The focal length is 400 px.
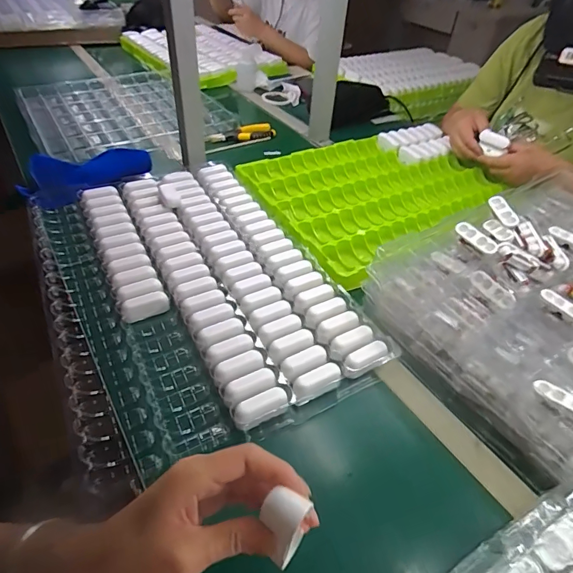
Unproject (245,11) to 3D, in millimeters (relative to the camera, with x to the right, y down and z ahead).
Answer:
(-149, -998, 1442)

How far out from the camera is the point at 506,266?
536mm

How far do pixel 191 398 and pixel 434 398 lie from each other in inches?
11.77

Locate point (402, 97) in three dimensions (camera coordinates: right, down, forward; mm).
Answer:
(363, -590, 1242)

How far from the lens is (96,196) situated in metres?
0.728

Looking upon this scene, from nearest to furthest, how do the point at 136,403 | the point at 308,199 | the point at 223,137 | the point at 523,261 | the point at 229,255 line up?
the point at 136,403
the point at 523,261
the point at 229,255
the point at 308,199
the point at 223,137

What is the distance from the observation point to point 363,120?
1105mm

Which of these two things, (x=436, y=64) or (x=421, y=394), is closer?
(x=421, y=394)

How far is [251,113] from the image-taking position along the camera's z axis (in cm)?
122.7

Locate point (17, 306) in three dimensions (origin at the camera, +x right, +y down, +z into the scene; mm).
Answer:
(-710, 54, 1051)

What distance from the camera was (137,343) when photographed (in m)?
0.521

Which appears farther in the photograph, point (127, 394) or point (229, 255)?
point (229, 255)

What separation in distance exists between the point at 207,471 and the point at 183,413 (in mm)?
224

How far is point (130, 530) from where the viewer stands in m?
0.242

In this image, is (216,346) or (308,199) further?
(308,199)

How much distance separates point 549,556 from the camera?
0.341m

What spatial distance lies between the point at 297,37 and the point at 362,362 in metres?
1.425

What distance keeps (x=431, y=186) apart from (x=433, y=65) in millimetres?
834

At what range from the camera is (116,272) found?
59.2cm

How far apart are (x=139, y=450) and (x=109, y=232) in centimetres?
37.3

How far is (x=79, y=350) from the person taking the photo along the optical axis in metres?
0.509

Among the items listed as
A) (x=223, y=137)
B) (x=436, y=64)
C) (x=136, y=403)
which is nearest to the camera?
(x=136, y=403)

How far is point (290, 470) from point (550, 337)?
1.332 ft
